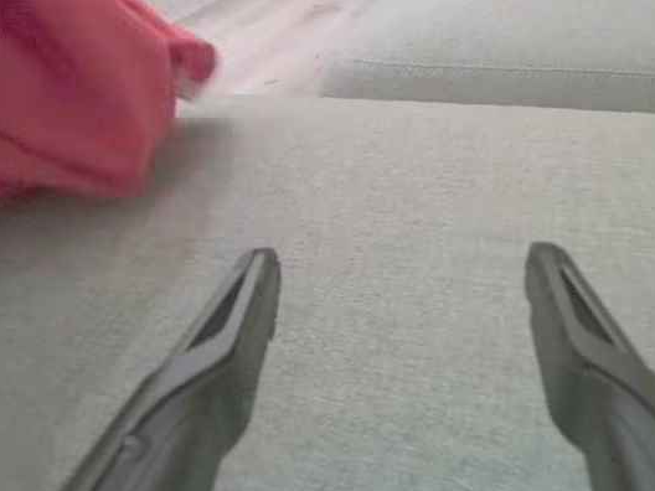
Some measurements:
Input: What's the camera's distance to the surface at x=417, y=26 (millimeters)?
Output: 633mm
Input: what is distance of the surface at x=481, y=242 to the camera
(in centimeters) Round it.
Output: 25cm
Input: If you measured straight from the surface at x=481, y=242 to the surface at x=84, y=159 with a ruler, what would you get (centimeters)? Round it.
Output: 18cm
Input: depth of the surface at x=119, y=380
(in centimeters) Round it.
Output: 22cm
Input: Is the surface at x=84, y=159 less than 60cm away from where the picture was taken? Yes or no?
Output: Yes
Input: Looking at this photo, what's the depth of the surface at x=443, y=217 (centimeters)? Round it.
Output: 27cm
